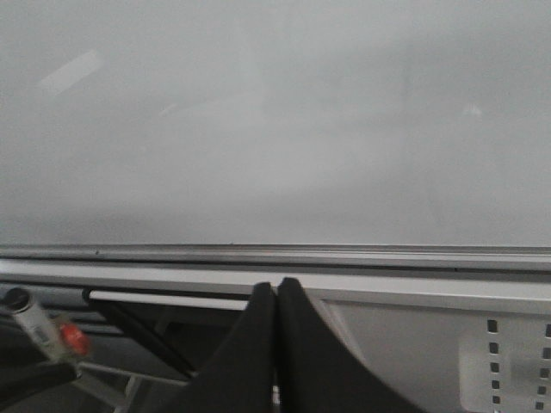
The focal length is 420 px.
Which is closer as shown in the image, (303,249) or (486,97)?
(486,97)

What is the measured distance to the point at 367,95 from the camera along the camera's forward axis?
22.0cm

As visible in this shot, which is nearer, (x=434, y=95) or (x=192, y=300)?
(x=434, y=95)

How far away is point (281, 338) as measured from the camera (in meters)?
0.091

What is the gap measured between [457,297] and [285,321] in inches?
11.05

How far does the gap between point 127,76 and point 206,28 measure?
64 mm

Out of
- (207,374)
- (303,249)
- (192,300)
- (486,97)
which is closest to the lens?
(207,374)

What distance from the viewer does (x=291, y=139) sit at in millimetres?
253

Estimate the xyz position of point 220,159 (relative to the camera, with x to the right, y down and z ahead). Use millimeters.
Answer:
(-39, -26, 282)

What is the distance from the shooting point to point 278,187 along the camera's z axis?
0.947ft

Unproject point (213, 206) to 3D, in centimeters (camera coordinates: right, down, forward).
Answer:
(-5.1, 0.6, 32.5)

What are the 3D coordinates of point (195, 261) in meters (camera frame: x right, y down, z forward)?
(-0.079, 0.060, 0.397)

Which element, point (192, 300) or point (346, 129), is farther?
point (192, 300)

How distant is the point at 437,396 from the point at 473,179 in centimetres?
35.8

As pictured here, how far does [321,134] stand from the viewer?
0.244m

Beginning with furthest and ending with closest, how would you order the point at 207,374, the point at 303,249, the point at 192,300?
the point at 192,300 → the point at 303,249 → the point at 207,374

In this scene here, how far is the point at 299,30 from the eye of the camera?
200mm

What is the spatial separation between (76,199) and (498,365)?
0.419 metres

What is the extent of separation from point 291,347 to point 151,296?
42.6 centimetres

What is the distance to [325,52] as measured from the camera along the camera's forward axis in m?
0.206

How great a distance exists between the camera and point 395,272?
12.84 inches

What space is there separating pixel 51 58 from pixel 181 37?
0.091 meters

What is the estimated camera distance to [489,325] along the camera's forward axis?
35.7 centimetres
